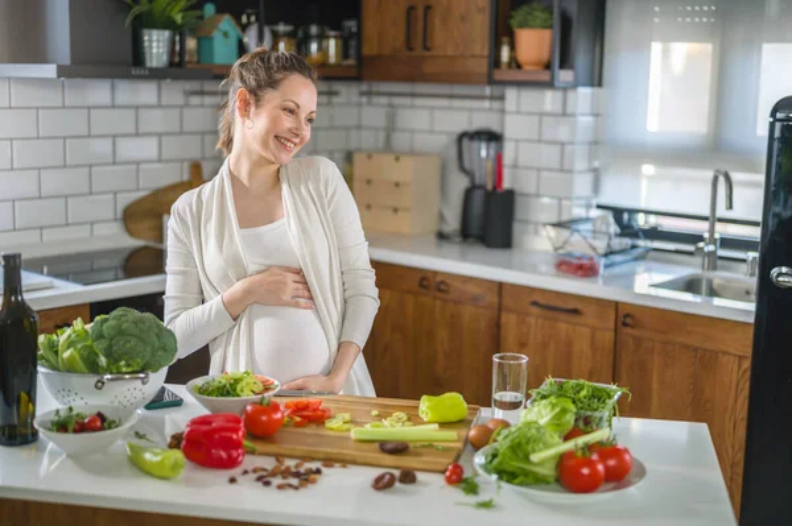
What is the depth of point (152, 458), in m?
1.854
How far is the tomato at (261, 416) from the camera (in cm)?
202.5
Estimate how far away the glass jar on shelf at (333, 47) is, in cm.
471.1
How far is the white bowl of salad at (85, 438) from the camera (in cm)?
192.8
